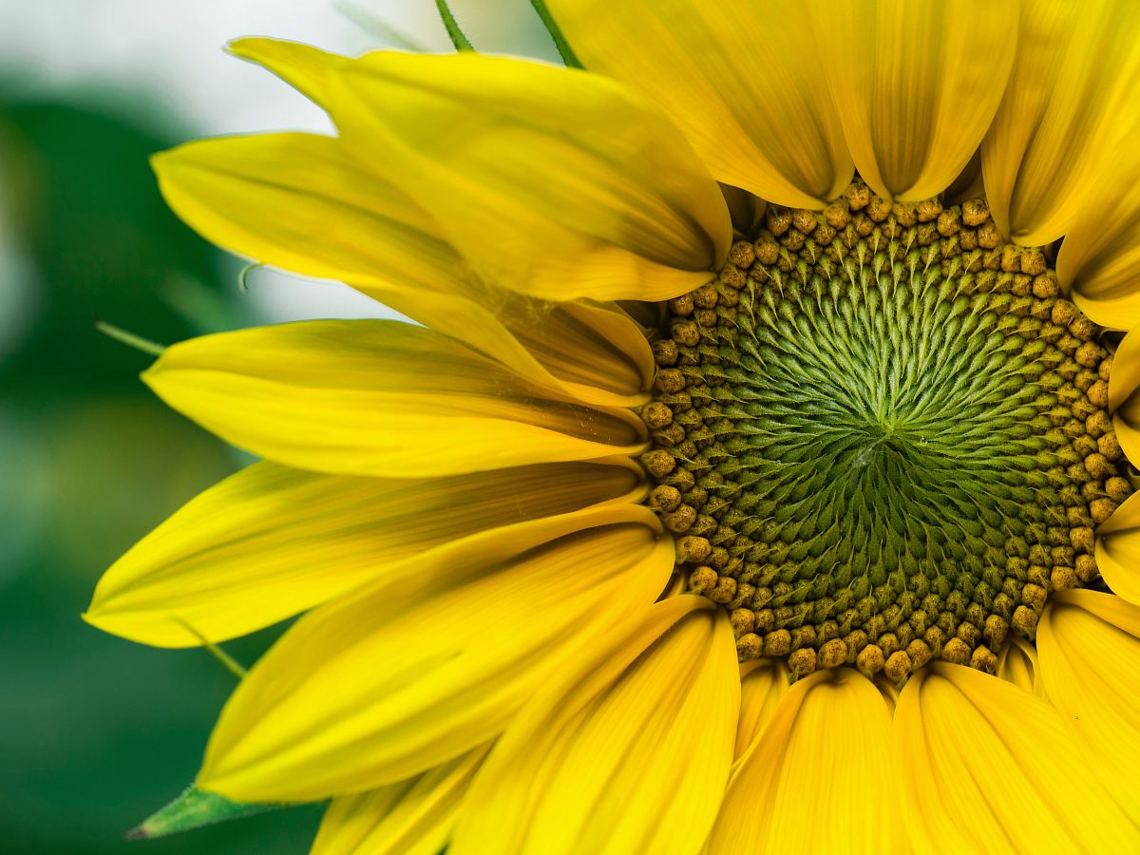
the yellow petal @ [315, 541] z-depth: 0.240 meters.
